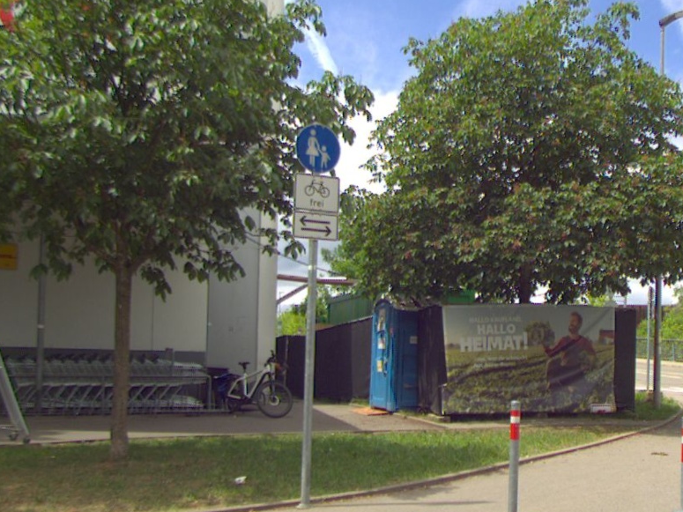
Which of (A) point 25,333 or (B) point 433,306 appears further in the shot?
(A) point 25,333

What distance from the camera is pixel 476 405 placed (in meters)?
14.9

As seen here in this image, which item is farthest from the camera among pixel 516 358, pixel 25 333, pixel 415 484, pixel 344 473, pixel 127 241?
pixel 25 333

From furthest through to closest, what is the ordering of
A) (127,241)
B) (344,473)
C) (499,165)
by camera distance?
(499,165) → (127,241) → (344,473)

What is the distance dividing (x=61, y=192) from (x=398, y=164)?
31.4 ft

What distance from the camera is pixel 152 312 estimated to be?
65.5ft

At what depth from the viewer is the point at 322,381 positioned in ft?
77.3

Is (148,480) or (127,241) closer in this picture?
(148,480)

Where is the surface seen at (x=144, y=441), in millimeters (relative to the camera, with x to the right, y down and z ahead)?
(-2643, 2411, 11867)

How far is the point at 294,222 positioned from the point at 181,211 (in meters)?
3.38

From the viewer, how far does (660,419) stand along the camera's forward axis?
15.2 meters

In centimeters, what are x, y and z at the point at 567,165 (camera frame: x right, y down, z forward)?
(458, -177, 1769)

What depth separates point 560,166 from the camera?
15.6 metres

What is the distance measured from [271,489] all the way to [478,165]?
34.3 ft

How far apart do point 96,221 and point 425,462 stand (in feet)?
14.1

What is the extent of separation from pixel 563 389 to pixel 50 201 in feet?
31.4

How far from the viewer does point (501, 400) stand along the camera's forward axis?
1508cm

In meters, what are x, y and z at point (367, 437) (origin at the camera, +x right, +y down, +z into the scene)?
(0.37, 2.41, 11.93)

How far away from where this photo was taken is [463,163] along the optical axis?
15040 millimetres

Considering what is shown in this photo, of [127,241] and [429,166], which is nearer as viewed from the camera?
[127,241]

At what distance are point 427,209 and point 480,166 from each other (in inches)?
112

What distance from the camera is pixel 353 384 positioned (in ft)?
66.4

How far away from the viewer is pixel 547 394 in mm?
15332
